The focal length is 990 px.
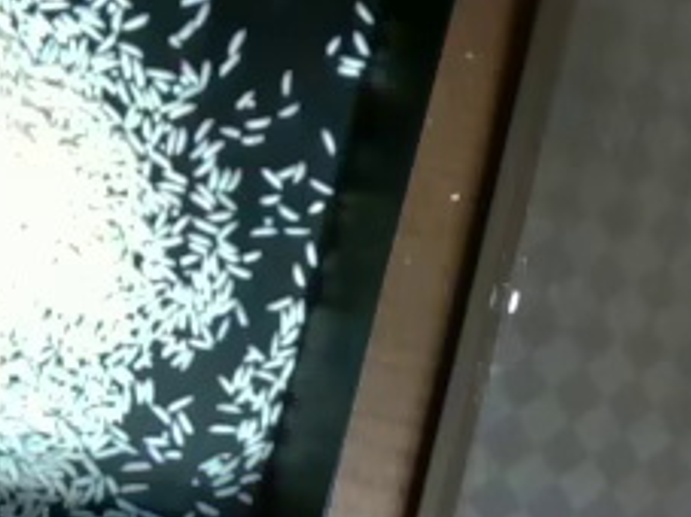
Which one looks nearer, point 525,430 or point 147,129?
point 147,129

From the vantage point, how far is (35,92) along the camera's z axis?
0.828 feet

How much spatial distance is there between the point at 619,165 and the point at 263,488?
0.134 meters

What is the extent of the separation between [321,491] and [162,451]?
0.044 metres

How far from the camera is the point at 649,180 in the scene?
0.283 m

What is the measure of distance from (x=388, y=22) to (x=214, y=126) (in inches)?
2.06

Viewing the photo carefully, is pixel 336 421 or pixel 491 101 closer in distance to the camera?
pixel 336 421

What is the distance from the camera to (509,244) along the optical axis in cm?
27.4

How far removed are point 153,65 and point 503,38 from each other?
0.304 feet

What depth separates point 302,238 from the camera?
0.871 ft

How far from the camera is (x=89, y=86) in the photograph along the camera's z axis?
10.02 inches

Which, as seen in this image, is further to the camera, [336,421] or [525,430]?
[525,430]

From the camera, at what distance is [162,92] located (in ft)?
0.845

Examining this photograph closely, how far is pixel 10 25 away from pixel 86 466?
4.25 inches

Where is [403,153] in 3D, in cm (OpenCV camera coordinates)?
(1.5, -2.6, 25.0)

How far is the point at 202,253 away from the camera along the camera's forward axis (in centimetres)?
26.1

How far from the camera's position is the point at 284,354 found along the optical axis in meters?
0.266

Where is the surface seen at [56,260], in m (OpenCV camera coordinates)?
(-0.069, 0.001, 0.255)

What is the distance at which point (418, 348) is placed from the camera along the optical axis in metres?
0.274

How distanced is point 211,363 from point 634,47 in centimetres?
14.7

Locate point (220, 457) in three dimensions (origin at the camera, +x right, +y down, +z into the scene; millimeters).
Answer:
(-32, 52, 264)
